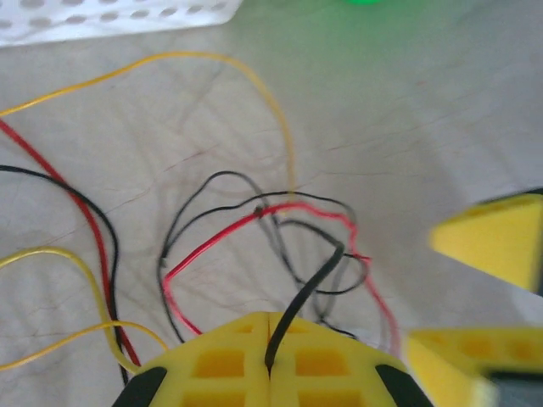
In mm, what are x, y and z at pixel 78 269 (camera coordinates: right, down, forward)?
(-93, 32, 164)

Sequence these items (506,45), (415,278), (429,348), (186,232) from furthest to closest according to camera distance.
(506,45), (415,278), (186,232), (429,348)

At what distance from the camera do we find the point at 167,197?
0.607ft

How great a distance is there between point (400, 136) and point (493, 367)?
0.196 metres

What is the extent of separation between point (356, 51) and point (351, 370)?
0.246 m

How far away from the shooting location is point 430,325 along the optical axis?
25.6 centimetres

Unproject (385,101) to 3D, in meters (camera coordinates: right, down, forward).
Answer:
(0.093, -0.081, 0.260)

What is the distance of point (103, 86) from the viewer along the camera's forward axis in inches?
6.95

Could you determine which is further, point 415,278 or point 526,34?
point 526,34

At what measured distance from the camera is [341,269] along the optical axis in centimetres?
22.8

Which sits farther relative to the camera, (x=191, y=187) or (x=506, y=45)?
(x=506, y=45)

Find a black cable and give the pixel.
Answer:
(303, 292)

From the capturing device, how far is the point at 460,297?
0.273 meters

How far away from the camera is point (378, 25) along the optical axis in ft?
0.870

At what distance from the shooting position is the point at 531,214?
0.588 ft

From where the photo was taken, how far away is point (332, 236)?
227 mm

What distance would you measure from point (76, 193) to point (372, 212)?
0.623ft

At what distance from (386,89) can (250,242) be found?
0.165 metres
